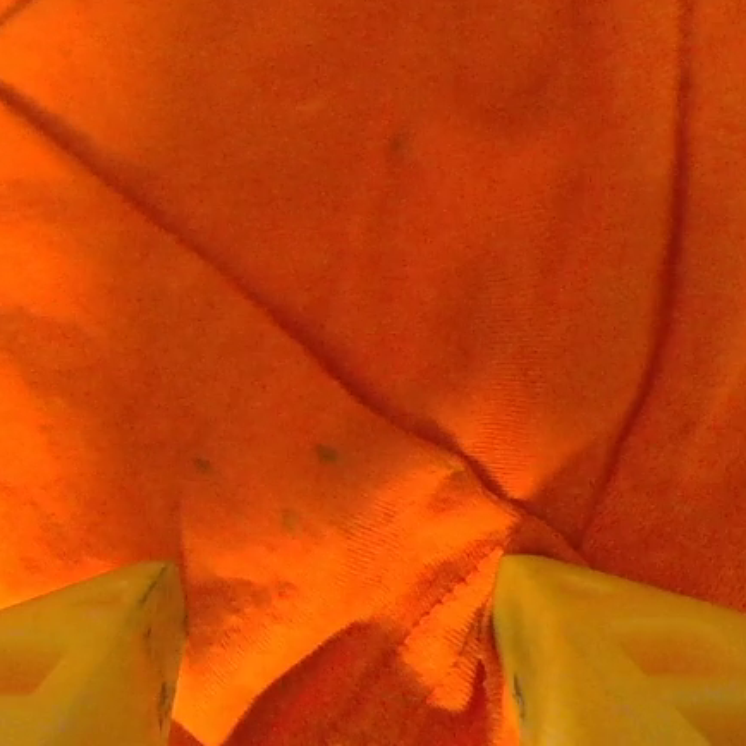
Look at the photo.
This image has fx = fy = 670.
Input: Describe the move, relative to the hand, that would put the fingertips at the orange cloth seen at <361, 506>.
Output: 0 centimeters right, 1 centimeter up, 0 centimeters forward
